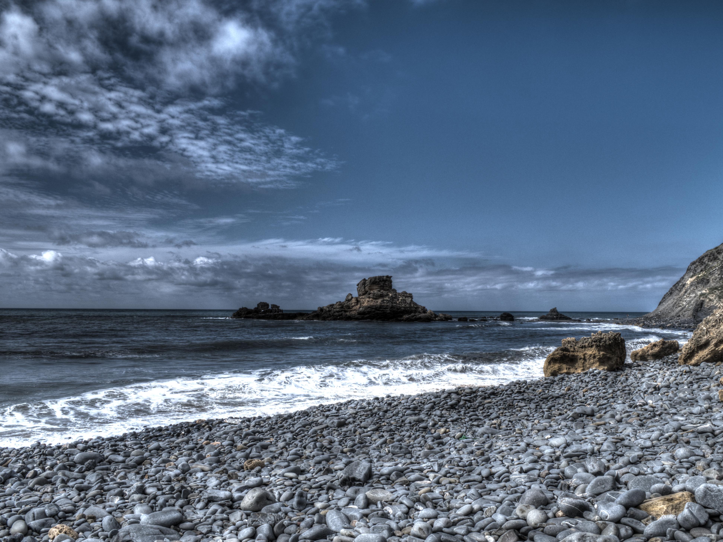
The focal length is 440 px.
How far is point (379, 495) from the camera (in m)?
4.65
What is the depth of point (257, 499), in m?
4.62
